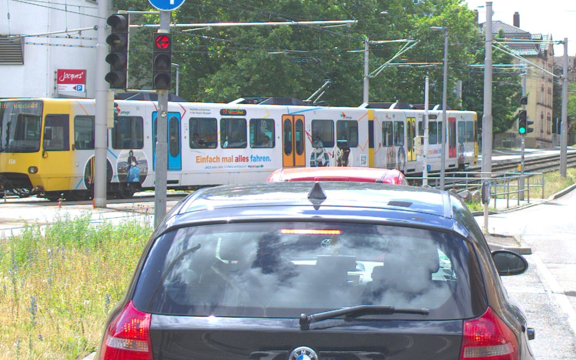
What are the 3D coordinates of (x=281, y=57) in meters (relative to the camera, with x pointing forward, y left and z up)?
(70.18, 0.33, 6.26)

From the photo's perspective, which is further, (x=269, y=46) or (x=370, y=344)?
(x=269, y=46)

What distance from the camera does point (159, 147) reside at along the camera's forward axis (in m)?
47.8

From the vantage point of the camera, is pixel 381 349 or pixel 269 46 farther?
pixel 269 46

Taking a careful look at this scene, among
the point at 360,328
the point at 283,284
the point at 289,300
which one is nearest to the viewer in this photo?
the point at 360,328

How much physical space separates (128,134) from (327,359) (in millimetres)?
42700

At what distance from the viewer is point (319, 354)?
4.32 m

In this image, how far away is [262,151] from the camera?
5216 centimetres

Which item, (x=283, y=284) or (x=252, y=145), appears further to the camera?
(x=252, y=145)

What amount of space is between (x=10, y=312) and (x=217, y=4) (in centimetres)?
6546

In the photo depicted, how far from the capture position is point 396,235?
4592 mm

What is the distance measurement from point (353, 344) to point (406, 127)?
57431 mm

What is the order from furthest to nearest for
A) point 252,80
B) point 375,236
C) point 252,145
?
point 252,80 > point 252,145 > point 375,236

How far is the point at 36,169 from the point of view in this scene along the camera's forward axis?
148ft

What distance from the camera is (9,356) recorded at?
374 inches

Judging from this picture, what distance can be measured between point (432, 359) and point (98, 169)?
1644 inches

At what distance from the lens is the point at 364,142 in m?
58.0

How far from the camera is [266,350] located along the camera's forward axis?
4.36 metres

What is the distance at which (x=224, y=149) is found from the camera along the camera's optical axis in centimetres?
5050

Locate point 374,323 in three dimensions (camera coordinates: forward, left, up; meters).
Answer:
(4.36, -0.28, -0.46)

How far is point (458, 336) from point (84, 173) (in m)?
41.4

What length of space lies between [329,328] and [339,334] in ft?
0.14

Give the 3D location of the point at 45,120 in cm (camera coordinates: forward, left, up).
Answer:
(4688, 830, 201)
